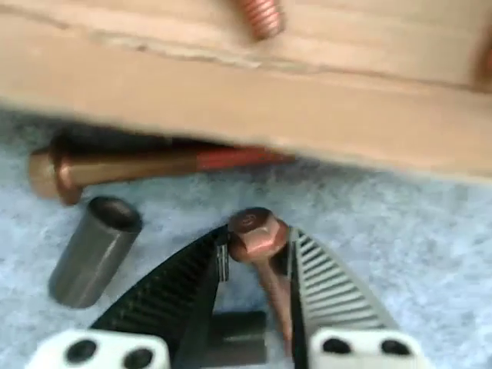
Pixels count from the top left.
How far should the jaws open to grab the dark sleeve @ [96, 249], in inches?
Something like 0.7 inches.
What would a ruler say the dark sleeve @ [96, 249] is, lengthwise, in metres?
Roughly 0.041 metres.
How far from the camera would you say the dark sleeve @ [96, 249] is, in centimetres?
About 11.3 centimetres from the camera.
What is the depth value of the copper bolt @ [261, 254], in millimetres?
It's roughly 107 millimetres from the lens.
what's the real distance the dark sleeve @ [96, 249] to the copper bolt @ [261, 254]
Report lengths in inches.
About 2.1 inches, straight-line.
